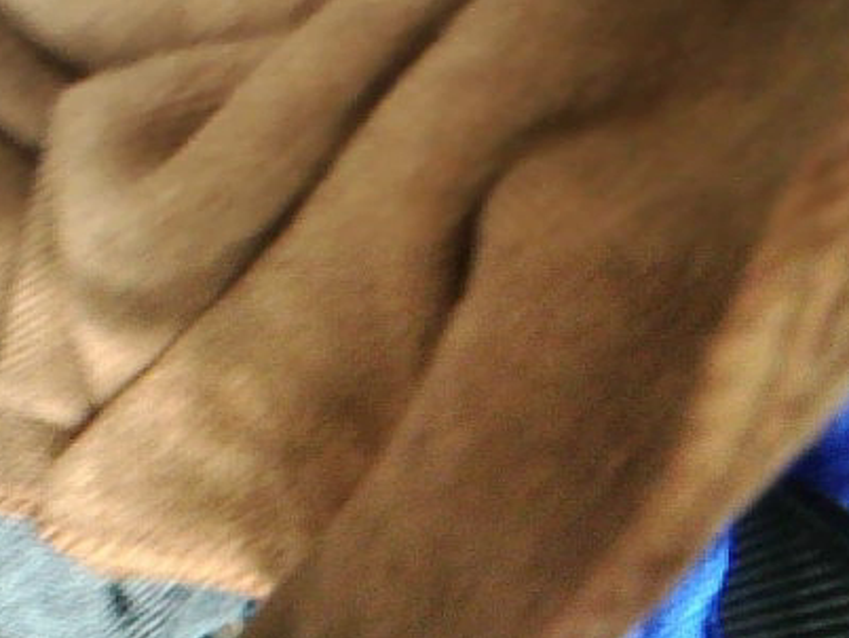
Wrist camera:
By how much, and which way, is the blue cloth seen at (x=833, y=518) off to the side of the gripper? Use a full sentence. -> Taken left-right from the claw, the blue cloth seen at (x=833, y=518) is located 0.052 m to the right.
